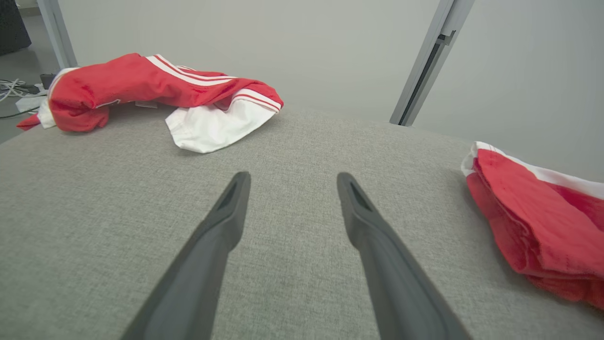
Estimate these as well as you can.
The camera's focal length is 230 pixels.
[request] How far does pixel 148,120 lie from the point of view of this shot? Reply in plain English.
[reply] Maybe 0.286 metres.
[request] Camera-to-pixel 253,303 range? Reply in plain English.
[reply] The depth is 0.139 metres.
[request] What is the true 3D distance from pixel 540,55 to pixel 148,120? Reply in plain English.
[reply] ~0.855 metres
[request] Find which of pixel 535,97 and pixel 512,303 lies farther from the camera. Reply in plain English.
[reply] Pixel 535,97 is farther.
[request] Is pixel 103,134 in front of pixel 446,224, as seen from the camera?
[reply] no
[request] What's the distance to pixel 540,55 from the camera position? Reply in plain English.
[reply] Around 0.542 metres.
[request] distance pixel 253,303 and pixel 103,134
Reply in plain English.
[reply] 0.255 metres
